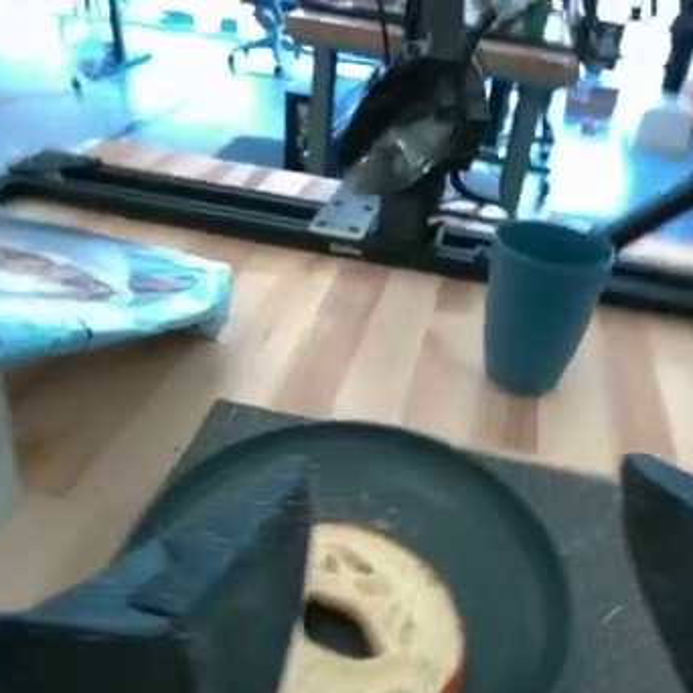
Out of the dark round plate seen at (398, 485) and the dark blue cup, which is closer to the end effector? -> the dark round plate
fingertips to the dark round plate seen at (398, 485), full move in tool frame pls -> left 0.016 m, down 0.124 m, forward 0.216 m
